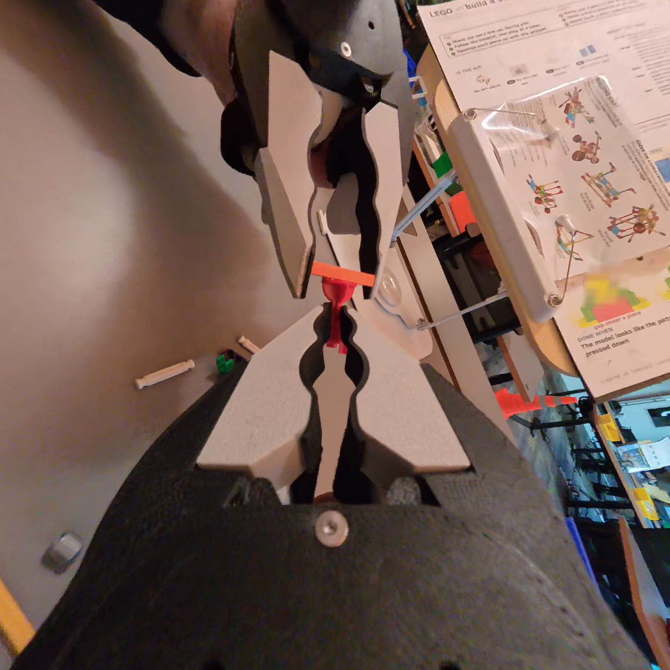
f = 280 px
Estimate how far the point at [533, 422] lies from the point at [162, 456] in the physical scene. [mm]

~4964 millimeters

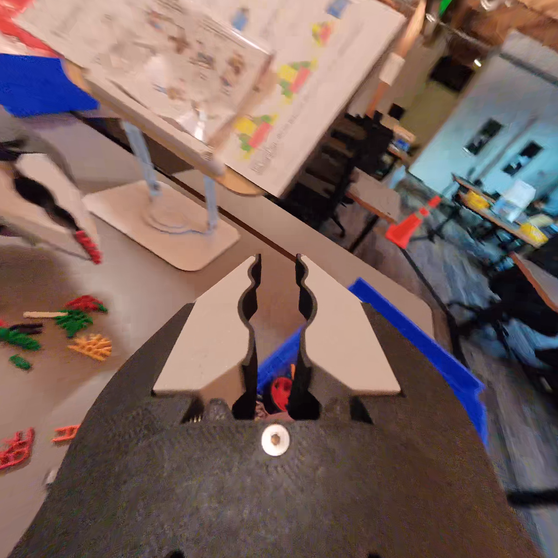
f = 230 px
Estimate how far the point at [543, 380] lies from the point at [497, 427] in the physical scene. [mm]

~1035 millimeters

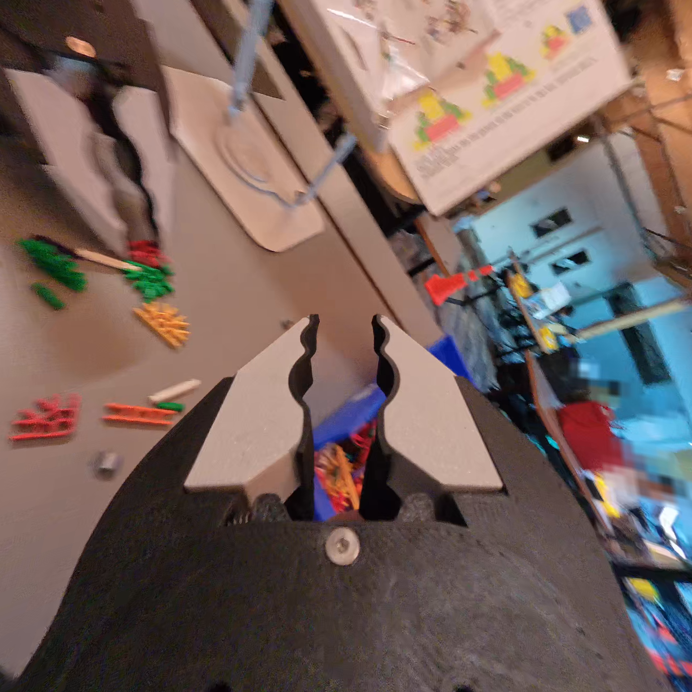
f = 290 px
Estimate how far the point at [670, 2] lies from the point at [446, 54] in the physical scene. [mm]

~6111 millimeters

